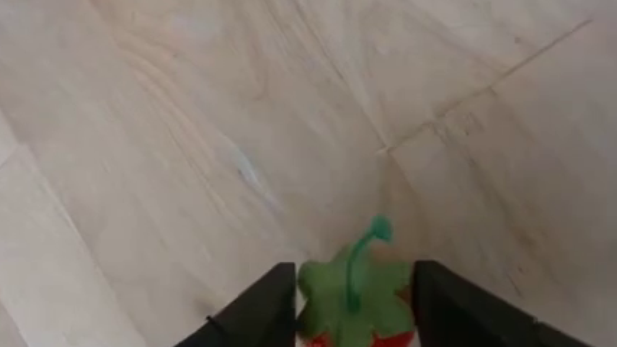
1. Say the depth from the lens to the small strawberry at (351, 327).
Roughly 9.5 cm.
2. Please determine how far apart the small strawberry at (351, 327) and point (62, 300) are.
Looks like 9.9 cm.
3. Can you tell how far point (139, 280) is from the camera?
Depth: 13.2 cm.
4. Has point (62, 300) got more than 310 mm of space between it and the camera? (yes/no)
No
